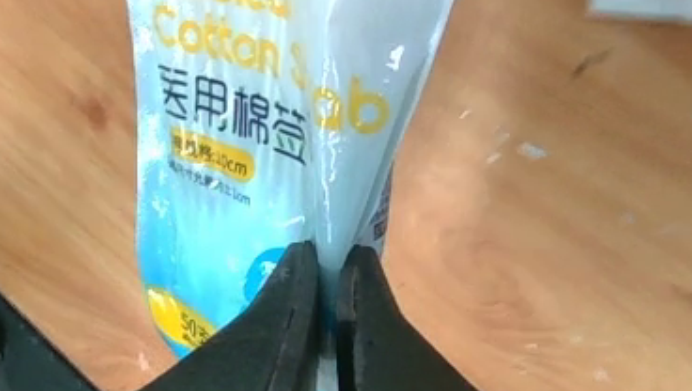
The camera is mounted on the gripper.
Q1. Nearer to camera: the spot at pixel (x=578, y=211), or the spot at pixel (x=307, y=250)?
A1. the spot at pixel (x=307, y=250)

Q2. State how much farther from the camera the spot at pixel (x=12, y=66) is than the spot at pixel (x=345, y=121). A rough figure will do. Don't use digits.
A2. two hundred forty-nine millimetres

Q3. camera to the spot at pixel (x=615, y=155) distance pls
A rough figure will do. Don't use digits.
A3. two hundred sixty millimetres

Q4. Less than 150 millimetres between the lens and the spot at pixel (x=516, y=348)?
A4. no

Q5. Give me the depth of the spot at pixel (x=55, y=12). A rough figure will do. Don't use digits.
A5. three hundred sixty-six millimetres

